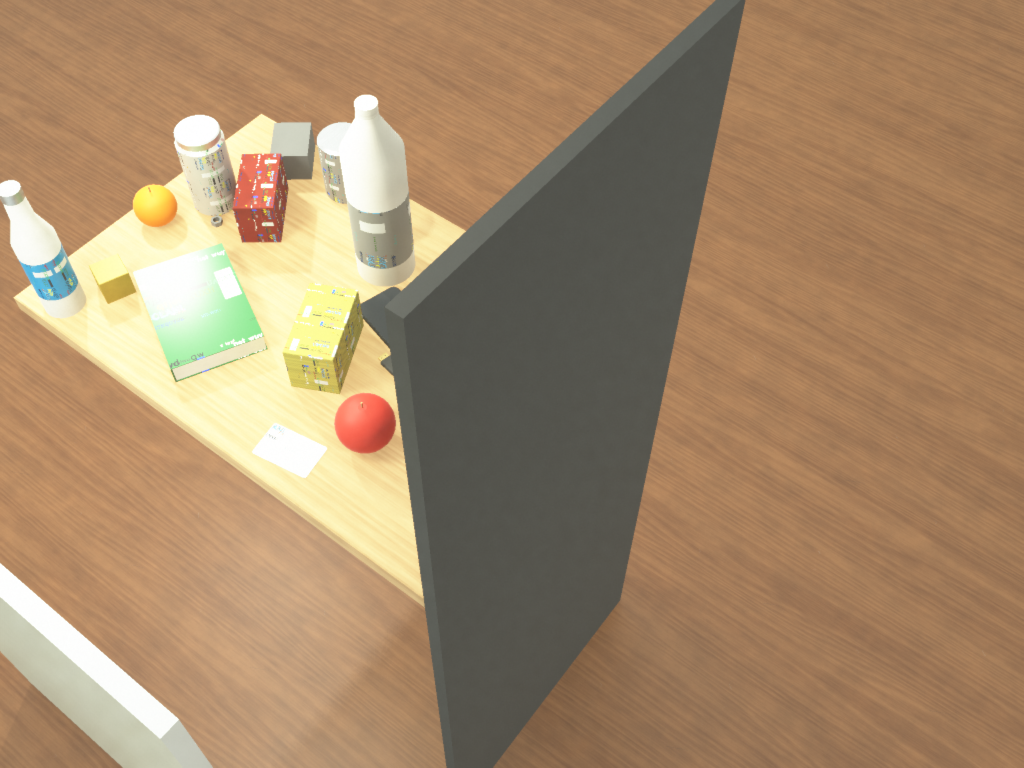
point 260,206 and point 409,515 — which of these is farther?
point 260,206

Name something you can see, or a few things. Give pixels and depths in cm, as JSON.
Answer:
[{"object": "book", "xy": [199, 312], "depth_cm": 156.8}, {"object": "box", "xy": [261, 198], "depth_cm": 164.0}]

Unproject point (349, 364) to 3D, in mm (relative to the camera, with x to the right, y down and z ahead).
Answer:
(-230, -28, 1550)

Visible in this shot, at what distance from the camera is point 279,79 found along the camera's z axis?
3.27 metres

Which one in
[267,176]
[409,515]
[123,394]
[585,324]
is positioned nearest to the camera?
[585,324]

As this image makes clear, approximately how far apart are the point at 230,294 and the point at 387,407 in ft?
1.08

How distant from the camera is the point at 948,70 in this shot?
3314mm

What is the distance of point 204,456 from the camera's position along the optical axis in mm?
2495

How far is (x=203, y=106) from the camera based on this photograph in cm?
319.1

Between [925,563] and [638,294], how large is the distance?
4.441ft

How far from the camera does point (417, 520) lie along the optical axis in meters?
1.15

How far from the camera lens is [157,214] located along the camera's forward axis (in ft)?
5.47

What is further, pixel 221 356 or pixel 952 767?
pixel 952 767

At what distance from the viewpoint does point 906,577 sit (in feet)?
7.65

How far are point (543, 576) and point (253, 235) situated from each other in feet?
2.24

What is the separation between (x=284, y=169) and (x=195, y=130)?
157 mm

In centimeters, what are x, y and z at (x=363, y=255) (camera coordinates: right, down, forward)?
(-21.6, -18.7, 159.6)

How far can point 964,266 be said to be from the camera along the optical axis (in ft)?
9.36
